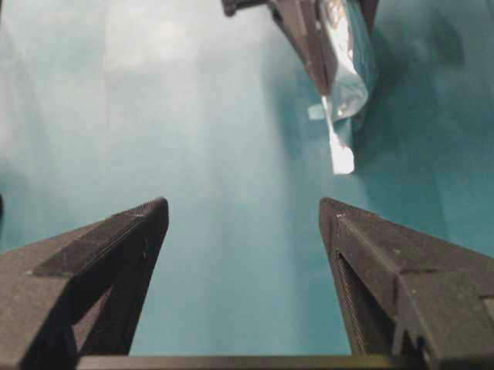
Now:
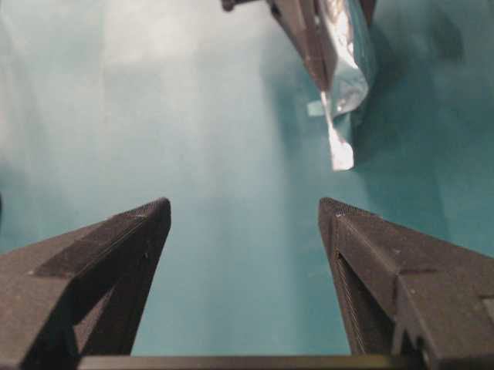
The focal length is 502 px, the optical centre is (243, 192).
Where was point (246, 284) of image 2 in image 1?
[246, 284]
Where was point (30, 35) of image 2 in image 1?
[32, 38]
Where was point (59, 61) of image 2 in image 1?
[61, 64]
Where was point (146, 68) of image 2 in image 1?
[147, 71]
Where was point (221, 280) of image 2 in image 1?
[222, 280]
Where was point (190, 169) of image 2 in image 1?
[191, 171]
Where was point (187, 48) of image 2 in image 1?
[188, 53]
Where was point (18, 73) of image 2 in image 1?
[19, 76]
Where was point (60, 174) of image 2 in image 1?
[61, 175]
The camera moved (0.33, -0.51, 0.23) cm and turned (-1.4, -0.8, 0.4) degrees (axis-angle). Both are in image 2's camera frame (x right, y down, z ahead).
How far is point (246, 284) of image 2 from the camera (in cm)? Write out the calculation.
Same point in image 1: (246, 284)
Lens distortion: small
Without the rotation = (246, 284) rotated by (1.4, 0.8, -0.4) degrees = (254, 271)
Disparity in y = 271 - 284 = -13 px
Pixels from centre = 271 - 192 = 79 px
Depth = (focal length · move down - pixels from centre · move ahead) / disparity = (502 · (-0.51) - 79 · 0.23) / (-13) = (-256.02 - 18.17) / (-13) = -274.19 / (-13) = 21.1 cm
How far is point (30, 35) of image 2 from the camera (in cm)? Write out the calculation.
Same point in image 1: (32, 38)
Lens distortion: small
Without the rotation = (32, 38) rotated by (1.4, 0.8, -0.4) degrees = (37, 27)
Disparity in y = 27 - 35 = -8 px, too small to triangulate
Depth ≈ 28.7 cm
